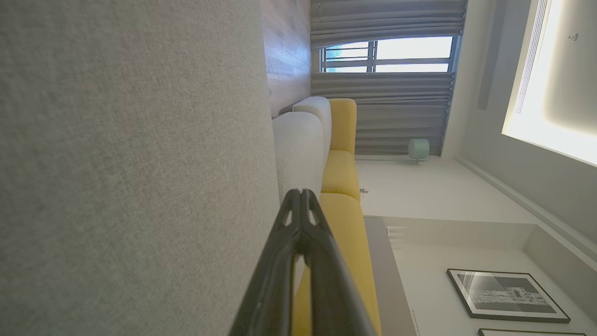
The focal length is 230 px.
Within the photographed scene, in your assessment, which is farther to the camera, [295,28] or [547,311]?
[295,28]

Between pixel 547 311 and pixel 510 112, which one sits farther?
pixel 510 112

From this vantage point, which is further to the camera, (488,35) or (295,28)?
(488,35)

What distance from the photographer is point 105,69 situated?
0.111 metres

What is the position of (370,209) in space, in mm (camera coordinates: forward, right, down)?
(2119, 671, 298)

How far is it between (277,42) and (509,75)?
105.97 inches

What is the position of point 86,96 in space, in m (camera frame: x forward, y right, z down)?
(0.104, -0.101, -0.039)

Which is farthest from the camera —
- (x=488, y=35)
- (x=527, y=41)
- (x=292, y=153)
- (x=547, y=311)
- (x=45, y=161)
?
(x=488, y=35)

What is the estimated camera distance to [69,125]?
9.7 centimetres

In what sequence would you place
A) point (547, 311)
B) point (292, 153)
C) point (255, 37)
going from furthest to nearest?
point (547, 311)
point (292, 153)
point (255, 37)

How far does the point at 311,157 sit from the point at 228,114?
80.1 cm

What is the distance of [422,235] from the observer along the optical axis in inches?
78.56

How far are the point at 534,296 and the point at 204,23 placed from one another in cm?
239.0

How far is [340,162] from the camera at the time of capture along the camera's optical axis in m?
2.399

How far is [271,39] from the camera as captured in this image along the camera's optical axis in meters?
1.512

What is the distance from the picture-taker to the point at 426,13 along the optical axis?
2924 millimetres

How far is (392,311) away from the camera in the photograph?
45.48 inches

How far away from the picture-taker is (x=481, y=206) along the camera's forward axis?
209.4cm

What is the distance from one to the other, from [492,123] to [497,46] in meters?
0.934

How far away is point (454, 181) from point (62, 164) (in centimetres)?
319.3

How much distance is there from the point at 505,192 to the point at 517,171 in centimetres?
28.9

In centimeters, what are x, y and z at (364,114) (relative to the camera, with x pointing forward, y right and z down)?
(350.6, 101.8, -97.7)

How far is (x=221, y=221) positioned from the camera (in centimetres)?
22.0
